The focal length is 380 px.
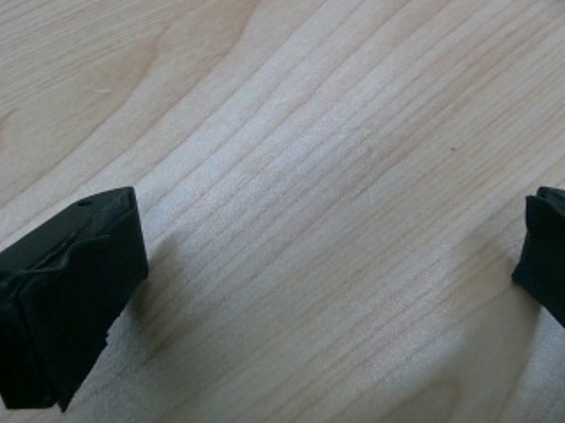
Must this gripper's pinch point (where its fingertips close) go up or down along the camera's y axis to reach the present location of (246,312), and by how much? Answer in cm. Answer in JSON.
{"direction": "down", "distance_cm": 2.2}

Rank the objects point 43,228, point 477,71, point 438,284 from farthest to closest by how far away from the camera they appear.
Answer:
point 477,71, point 438,284, point 43,228

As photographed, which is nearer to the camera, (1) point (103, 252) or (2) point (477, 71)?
(1) point (103, 252)

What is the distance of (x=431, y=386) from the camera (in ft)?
0.272

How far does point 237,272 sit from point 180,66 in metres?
0.069

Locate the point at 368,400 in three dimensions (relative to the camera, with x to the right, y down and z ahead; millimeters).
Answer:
(19, 42, 83)

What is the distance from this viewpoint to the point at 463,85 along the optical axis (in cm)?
11.3

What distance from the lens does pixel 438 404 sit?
0.268 feet

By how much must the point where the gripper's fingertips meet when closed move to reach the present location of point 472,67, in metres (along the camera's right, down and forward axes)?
(0.043, -0.047, 0.005)

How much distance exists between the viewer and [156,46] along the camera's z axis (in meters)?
0.124

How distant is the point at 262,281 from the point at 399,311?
0.034m

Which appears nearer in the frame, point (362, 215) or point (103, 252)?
point (103, 252)

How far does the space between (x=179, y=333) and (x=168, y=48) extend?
8.8 cm

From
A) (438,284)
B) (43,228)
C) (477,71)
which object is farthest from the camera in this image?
(477,71)

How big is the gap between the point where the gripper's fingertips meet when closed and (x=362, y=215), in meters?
0.013

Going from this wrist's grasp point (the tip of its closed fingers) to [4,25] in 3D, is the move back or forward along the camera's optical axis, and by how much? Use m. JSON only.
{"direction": "forward", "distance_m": 0.020}

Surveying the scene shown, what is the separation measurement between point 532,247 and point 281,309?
5.7cm

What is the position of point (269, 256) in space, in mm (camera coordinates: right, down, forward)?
(-3, 11, 96)

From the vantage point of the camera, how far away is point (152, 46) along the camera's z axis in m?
0.124

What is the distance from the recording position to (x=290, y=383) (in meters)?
0.085

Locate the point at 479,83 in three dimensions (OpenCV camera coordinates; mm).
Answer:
(60, -39, 113)

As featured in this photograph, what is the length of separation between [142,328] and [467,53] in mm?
123

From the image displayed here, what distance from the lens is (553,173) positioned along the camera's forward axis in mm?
101

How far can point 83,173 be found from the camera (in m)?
0.107

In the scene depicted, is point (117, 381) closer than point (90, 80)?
Yes

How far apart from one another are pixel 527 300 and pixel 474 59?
0.247 ft

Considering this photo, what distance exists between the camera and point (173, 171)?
0.349 ft
